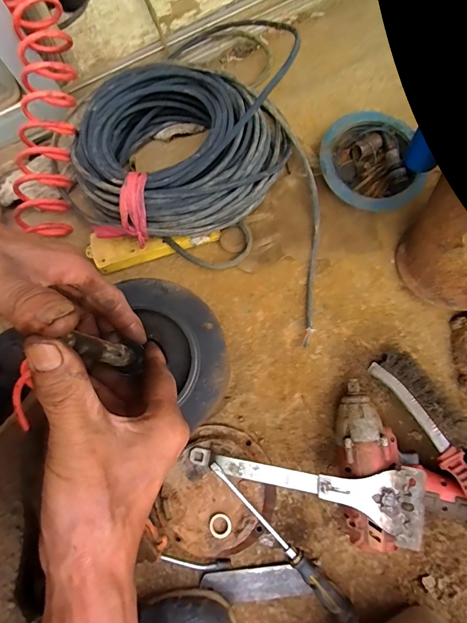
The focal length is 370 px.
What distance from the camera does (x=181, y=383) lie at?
0.312 m

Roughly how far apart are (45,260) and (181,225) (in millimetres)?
267

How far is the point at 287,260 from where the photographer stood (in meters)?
0.526

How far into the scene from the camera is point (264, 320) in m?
0.516

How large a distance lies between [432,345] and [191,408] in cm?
36.3

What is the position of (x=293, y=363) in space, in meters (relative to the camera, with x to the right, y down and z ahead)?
(0.083, 0.072, 0.502)

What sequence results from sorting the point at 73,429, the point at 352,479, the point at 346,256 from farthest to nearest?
the point at 346,256 > the point at 352,479 > the point at 73,429

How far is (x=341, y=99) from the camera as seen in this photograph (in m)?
0.580

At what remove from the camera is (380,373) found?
1.597ft

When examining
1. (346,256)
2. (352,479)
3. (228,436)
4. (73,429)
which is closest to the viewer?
(73,429)

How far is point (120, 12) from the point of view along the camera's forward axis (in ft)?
2.294

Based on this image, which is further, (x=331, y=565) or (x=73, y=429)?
(x=331, y=565)

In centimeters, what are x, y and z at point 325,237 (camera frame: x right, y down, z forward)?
(13.2, -10.7, 52.8)

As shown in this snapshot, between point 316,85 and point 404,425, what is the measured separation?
0.536m

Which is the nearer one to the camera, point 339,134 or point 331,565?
point 331,565

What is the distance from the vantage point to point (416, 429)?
0.479 meters

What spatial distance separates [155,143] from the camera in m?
0.593

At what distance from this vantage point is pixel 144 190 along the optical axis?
457 mm

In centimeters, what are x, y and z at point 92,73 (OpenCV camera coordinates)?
(-25.6, -43.3, 66.9)

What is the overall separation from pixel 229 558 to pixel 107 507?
0.348 meters

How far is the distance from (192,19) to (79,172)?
0.437m

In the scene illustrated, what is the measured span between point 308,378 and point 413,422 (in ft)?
0.478

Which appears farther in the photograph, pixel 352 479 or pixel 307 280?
pixel 307 280
